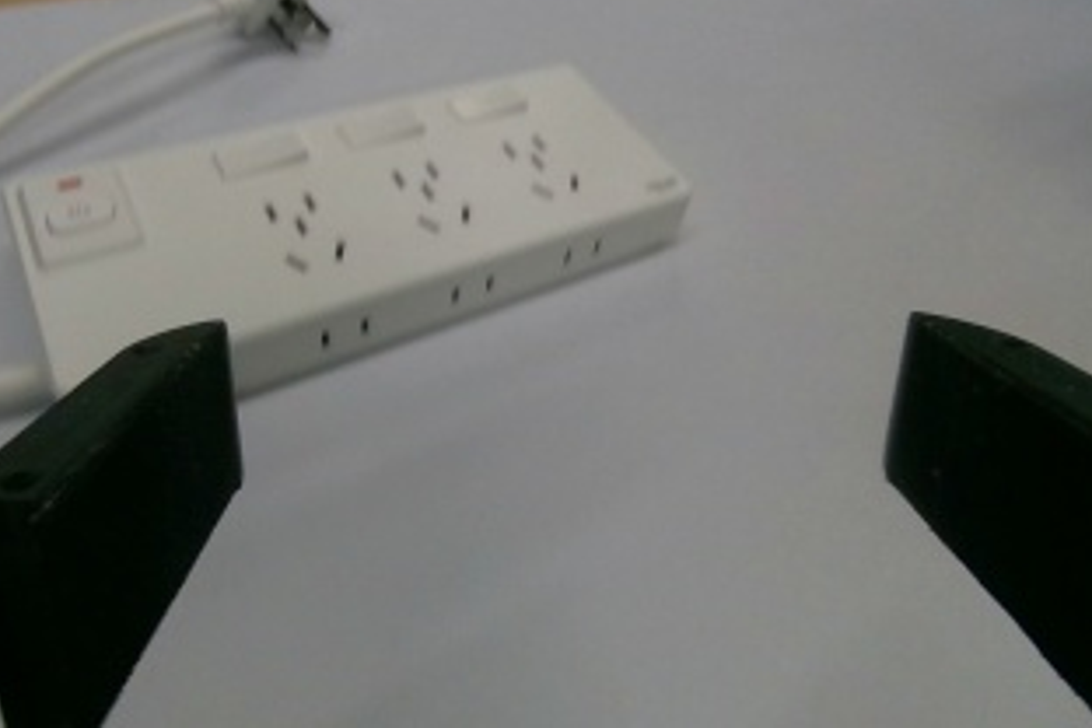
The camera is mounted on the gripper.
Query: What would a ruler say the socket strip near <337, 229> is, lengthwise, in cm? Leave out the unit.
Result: 21.0
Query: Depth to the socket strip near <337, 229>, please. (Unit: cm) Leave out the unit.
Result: 23.7
